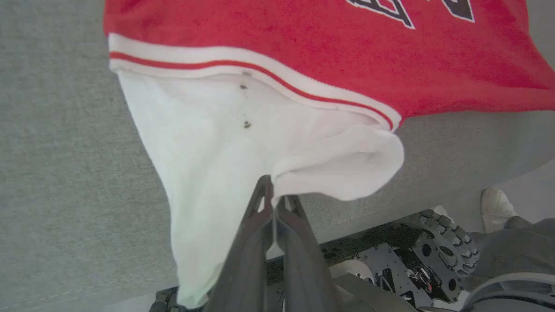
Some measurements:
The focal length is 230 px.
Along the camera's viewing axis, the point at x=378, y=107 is 17 centimetres out.
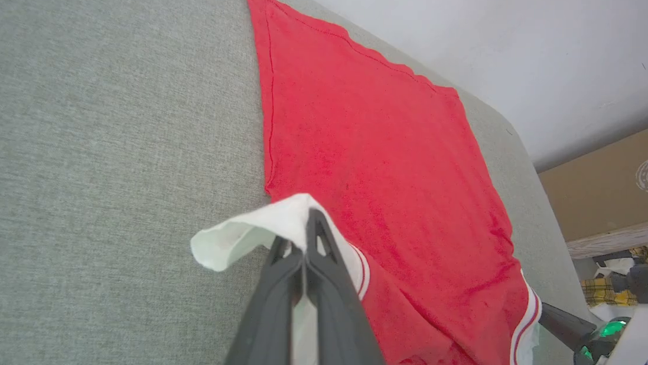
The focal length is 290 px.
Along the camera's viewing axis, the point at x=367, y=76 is 33 centimetres out.
